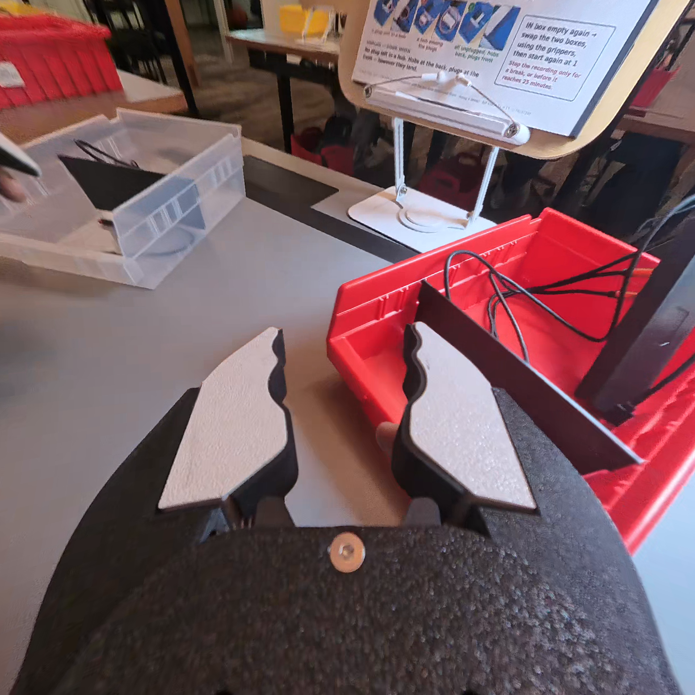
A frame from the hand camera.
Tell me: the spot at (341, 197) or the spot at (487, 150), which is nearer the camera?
The spot at (341, 197)
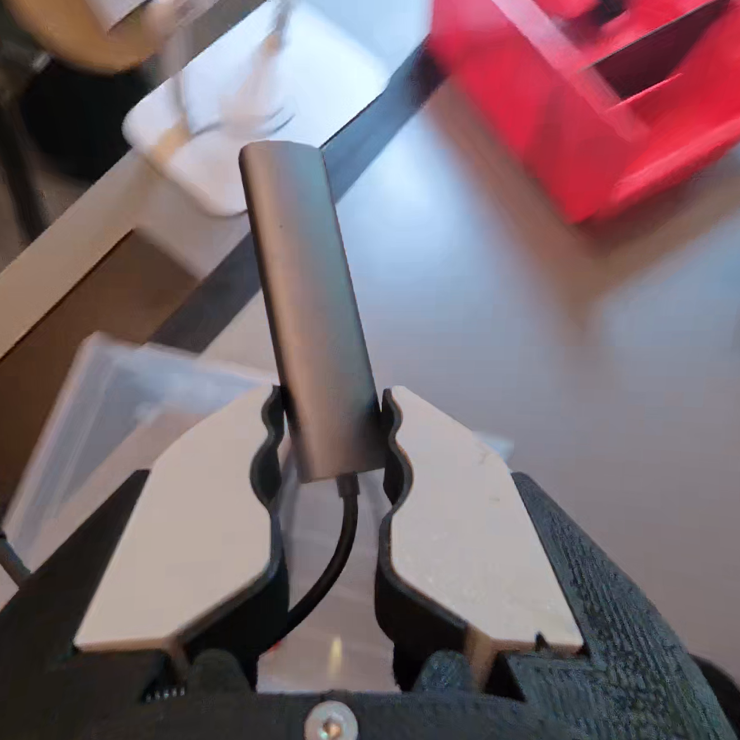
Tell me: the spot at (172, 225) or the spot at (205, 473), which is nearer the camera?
The spot at (205, 473)
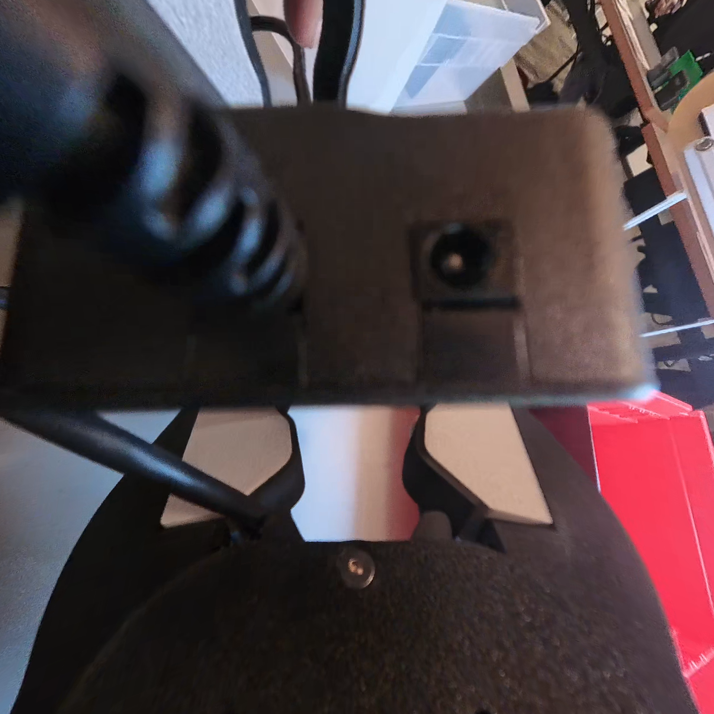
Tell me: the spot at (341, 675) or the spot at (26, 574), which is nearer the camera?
The spot at (341, 675)
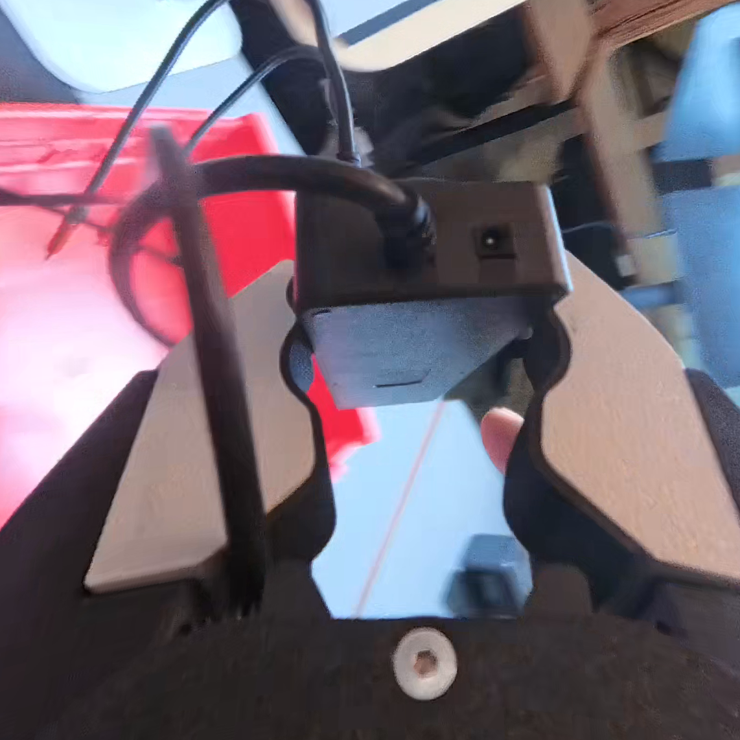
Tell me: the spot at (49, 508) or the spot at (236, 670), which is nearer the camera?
The spot at (236, 670)
